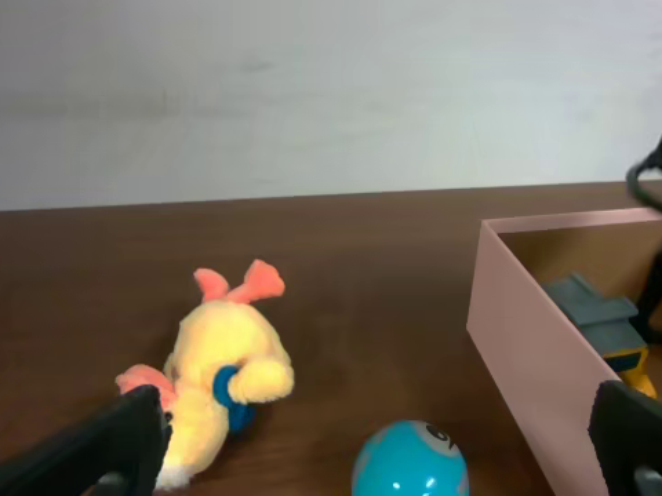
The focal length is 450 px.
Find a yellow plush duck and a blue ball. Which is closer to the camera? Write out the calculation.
Yellow plush duck: pixel (226, 367), depth ≈ 26.7 cm
Blue ball: pixel (411, 462), depth ≈ 20.7 cm
Depths: 20.7 < 26.7
Closer: blue ball
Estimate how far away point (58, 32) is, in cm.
49.1
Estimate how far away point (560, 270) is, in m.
0.35
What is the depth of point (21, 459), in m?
0.06
